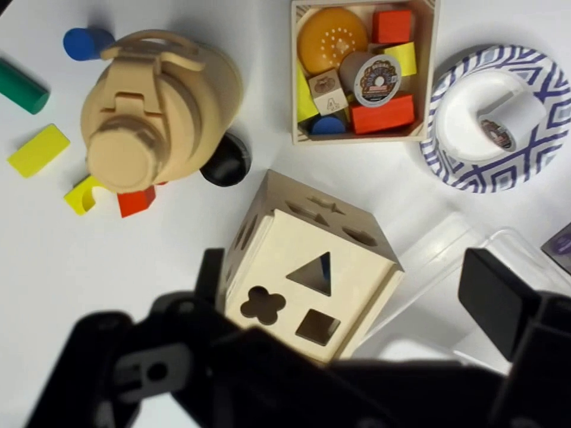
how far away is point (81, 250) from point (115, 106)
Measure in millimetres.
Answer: 340
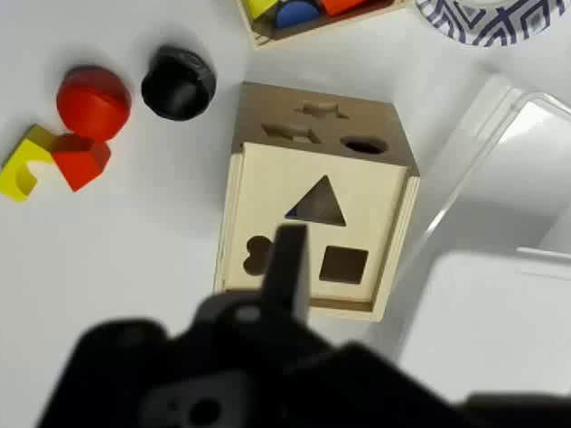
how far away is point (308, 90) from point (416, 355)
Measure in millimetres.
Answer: 258
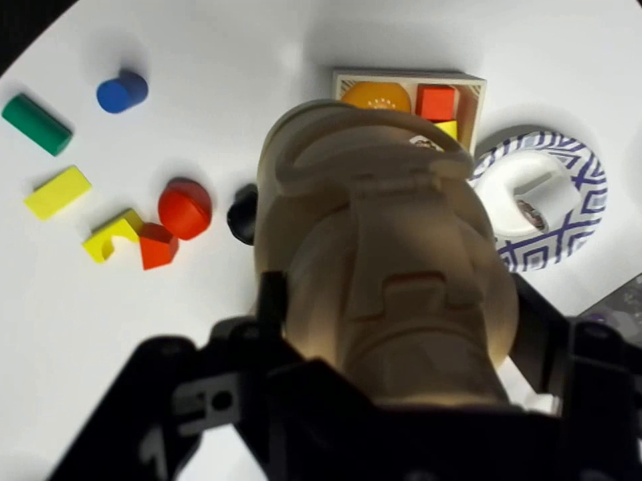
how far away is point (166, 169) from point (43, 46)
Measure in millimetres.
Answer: 165
